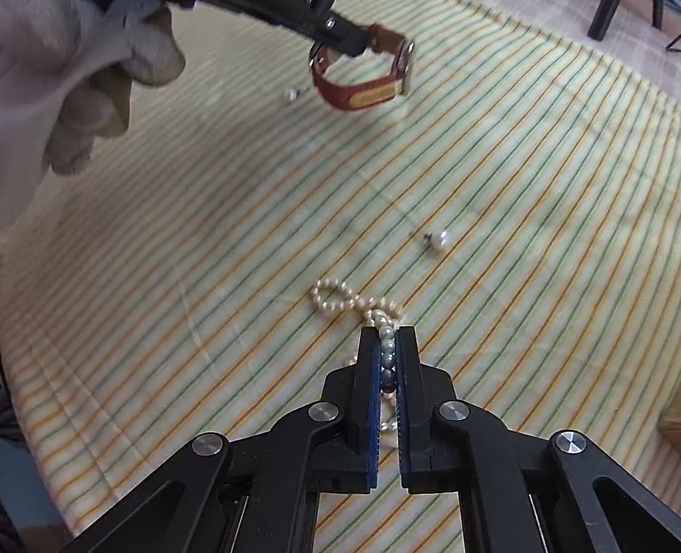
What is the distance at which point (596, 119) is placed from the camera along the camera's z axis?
0.187 meters

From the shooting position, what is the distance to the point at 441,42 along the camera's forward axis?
226 mm

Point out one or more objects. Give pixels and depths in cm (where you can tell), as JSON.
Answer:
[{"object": "pearl necklace", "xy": [346, 298]}, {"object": "watch", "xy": [369, 88], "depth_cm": 16.1}, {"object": "striped cloth", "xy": [516, 153], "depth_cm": 18.3}]

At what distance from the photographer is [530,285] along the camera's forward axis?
15.6cm

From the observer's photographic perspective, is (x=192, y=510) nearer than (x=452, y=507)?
Yes

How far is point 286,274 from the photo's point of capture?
0.176m

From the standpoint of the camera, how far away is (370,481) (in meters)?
0.071

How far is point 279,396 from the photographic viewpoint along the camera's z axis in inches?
6.09

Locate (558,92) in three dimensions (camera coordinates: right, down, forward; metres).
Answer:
(0.143, -0.121, 0.197)

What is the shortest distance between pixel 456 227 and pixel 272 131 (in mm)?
122

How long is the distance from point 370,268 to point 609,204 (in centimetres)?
13.8

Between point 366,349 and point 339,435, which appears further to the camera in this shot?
point 366,349

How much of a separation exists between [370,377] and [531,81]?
224 mm

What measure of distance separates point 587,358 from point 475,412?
4.01 inches

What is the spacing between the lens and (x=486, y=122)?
0.194 meters

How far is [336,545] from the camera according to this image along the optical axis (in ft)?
0.420

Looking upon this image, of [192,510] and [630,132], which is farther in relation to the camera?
[630,132]

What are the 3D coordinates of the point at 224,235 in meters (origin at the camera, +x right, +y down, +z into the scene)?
(-0.061, -0.020, 0.189)
